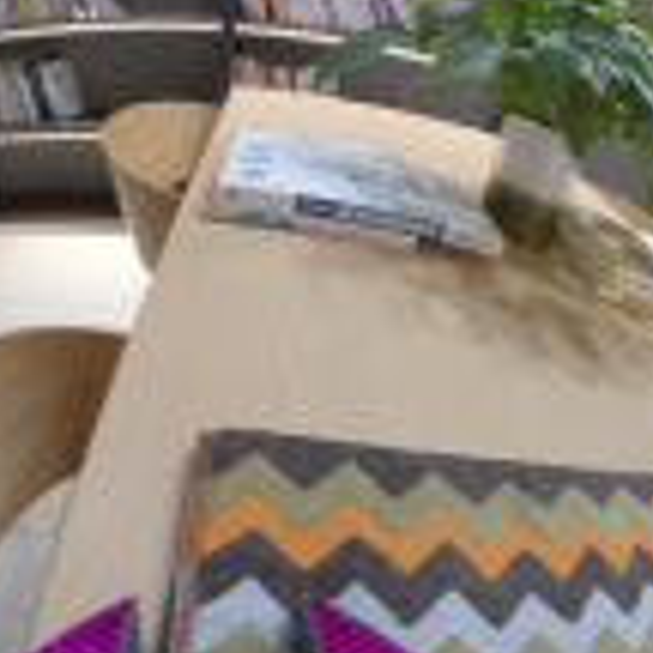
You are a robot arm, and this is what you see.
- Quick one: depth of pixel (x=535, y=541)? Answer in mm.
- Pixel (x=535, y=541) sits about 222mm away.
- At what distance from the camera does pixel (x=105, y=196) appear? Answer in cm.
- Its depth is about 210.5cm.
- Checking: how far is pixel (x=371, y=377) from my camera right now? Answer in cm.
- Approximately 31.8cm.
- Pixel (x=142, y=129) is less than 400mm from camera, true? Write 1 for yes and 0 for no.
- 0
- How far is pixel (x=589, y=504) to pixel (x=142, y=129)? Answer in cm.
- About 80.5cm, straight-line.
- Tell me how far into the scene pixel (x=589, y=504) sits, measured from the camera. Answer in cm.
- Somewhere near 24.8cm.
